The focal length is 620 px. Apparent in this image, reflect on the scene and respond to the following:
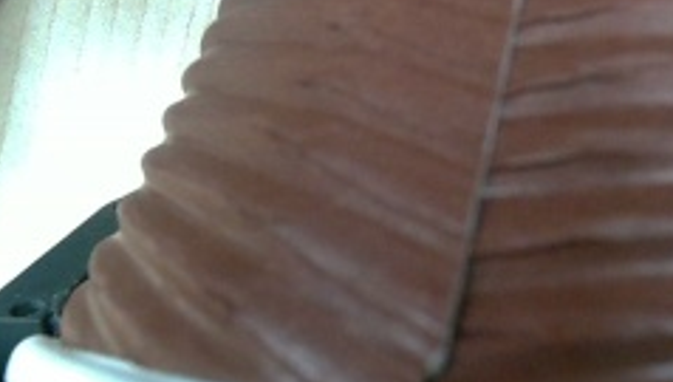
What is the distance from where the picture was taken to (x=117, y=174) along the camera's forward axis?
6.25 inches

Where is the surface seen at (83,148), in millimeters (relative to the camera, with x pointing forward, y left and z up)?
(159, 62, 10)

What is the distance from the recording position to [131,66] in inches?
6.42

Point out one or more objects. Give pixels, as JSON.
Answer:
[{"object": "cup", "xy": [598, 148]}]

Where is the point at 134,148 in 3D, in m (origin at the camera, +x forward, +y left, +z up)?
(0.160, 0.050, 0.011)

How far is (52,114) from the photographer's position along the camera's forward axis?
160 millimetres

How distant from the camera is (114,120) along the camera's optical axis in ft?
0.527

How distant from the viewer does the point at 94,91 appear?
0.162 m

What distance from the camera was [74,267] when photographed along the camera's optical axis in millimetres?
72

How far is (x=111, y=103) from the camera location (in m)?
0.161

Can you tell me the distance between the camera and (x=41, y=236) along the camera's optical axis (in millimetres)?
155
